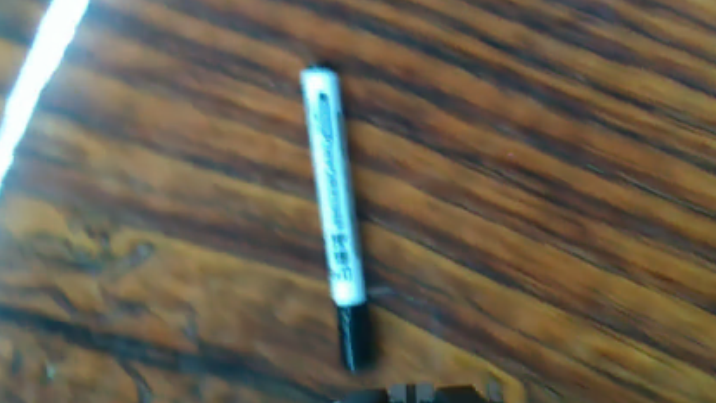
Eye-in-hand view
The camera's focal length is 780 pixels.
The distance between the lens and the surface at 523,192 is 360 mm.
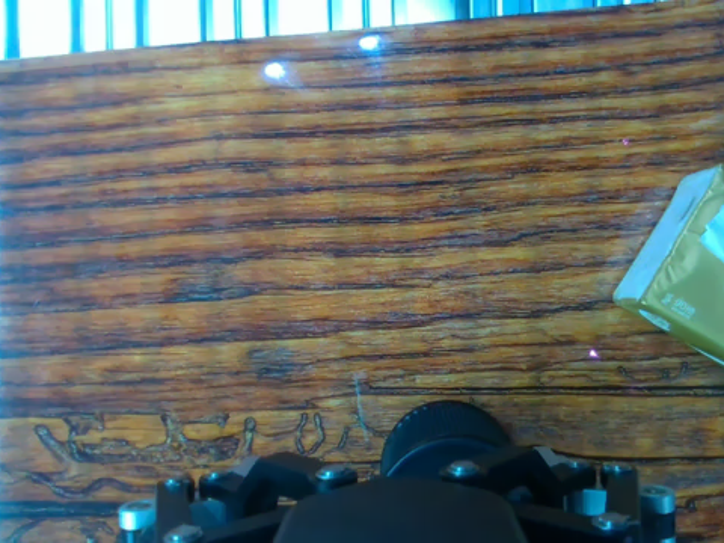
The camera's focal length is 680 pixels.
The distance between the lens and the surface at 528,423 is 419 mm.
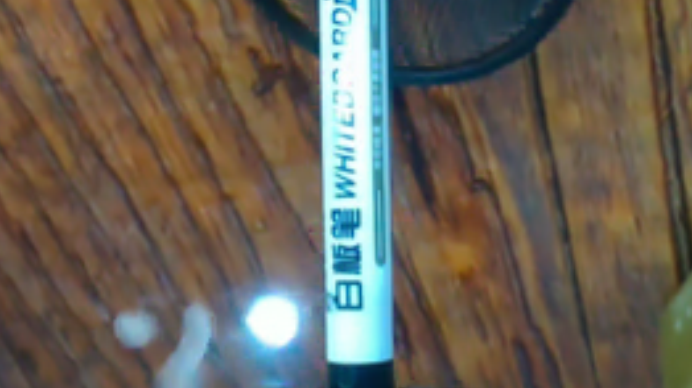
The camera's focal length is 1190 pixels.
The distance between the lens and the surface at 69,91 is 467 mm.
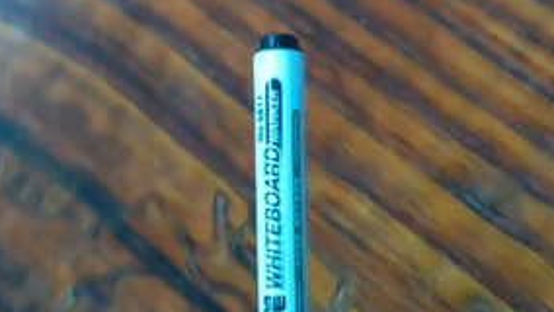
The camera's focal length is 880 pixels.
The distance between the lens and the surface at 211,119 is 445 mm.
